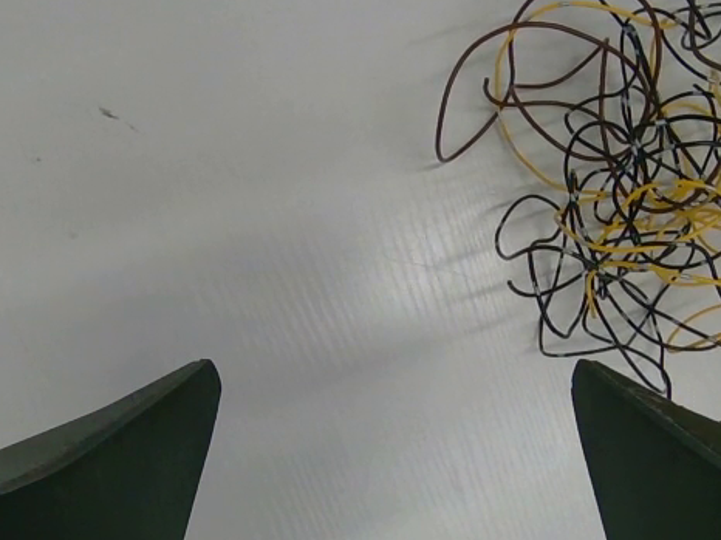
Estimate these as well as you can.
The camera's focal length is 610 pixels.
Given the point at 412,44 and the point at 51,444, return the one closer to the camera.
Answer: The point at 51,444
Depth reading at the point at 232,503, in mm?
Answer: 256 mm
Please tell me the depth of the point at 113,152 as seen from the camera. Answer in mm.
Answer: 256 mm
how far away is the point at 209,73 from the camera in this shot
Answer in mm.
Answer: 257 mm
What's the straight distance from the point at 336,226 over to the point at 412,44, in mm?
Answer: 83 mm
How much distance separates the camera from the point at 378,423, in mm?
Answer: 257 mm
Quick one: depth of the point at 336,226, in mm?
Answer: 257 mm
